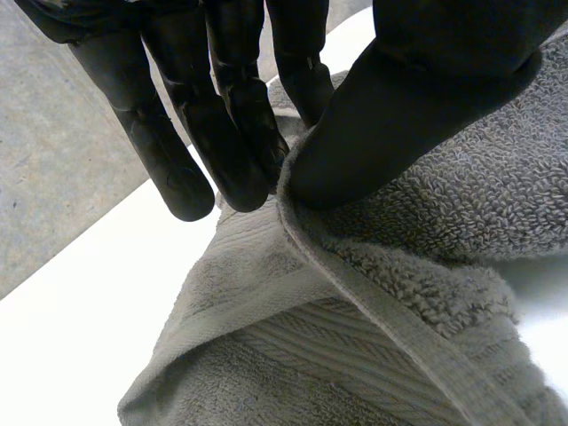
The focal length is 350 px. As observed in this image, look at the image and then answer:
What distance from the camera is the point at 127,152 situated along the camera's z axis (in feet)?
2.06

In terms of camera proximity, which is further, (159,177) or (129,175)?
(129,175)

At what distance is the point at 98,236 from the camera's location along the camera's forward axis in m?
0.56

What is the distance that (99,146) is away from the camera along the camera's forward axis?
601mm

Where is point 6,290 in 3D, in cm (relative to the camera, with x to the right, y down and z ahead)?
(-44.2, 11.9, 54.9)

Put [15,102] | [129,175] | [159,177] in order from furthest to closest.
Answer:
[129,175], [15,102], [159,177]

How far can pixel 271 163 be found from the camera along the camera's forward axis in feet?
0.45

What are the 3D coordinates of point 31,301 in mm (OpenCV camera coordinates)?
(-351, 119, 479)

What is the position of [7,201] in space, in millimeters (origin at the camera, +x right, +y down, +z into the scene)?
(-430, -23, 535)

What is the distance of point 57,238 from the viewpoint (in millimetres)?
581

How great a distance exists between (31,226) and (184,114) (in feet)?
1.89

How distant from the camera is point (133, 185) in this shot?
641 mm

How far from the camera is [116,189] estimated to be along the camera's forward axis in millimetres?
626

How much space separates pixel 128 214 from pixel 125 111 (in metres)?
0.50

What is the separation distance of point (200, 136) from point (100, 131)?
1.860 feet

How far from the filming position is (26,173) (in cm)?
54.5

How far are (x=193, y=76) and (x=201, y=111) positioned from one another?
0.038 feet

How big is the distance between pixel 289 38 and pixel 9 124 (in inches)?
22.66

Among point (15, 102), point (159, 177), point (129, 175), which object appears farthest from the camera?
point (129, 175)

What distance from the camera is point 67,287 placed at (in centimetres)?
46.9

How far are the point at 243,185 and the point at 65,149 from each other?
57.1 centimetres
